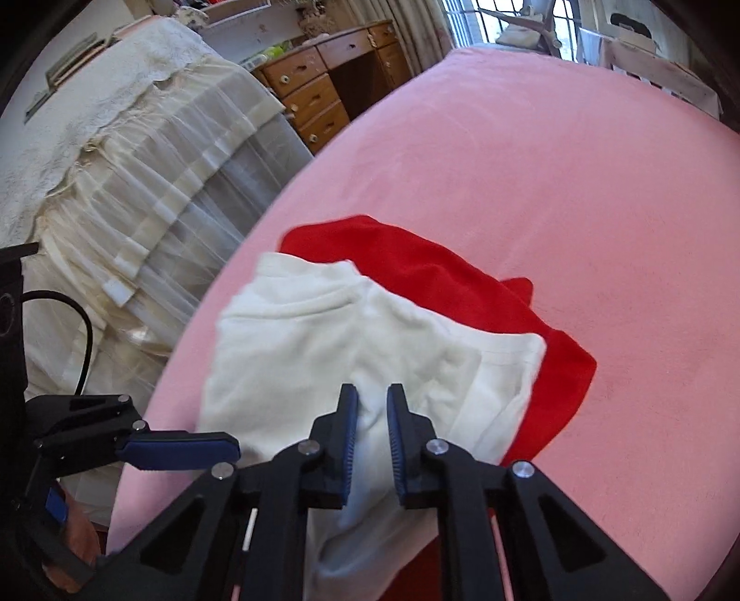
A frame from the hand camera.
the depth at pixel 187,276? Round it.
approx. 28 inches
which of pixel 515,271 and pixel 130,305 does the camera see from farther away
pixel 130,305
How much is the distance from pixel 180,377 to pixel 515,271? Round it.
approx. 13 inches
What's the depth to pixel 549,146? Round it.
approx. 9 inches
